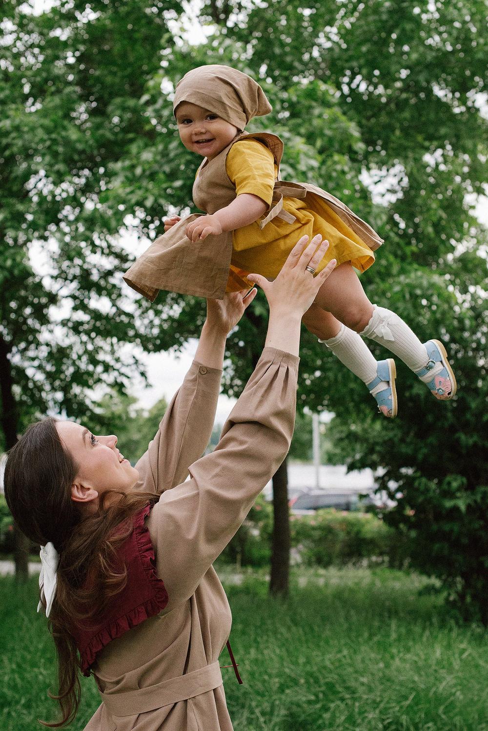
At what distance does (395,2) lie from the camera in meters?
6.73

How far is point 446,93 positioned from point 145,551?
284 inches

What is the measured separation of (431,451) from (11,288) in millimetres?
4981

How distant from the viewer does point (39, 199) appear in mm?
6605

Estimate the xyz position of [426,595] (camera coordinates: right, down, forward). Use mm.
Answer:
(2036, 2573, 8016)

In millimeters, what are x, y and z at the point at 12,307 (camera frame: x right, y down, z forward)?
(-2813, -706, 8719)

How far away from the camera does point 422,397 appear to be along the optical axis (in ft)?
21.0

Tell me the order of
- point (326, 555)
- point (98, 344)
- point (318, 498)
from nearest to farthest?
1. point (98, 344)
2. point (326, 555)
3. point (318, 498)

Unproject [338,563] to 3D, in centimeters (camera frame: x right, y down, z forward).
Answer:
(163, 342, 1239)

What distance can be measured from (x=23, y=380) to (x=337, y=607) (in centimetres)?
480

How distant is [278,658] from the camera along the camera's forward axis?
4801 millimetres

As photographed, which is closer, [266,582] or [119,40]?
[119,40]

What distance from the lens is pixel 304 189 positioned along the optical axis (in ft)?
6.23

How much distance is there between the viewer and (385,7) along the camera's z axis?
6789 millimetres

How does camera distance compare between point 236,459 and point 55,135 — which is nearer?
point 236,459

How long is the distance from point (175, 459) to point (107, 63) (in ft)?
22.1

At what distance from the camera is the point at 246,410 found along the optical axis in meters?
1.51

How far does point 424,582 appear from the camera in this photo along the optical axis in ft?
30.9

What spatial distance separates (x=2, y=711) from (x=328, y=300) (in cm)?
383

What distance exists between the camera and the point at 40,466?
1634 mm

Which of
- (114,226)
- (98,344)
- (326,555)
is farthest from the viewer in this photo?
(326,555)

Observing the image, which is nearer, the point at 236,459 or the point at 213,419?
the point at 236,459

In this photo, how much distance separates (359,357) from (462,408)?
482 cm
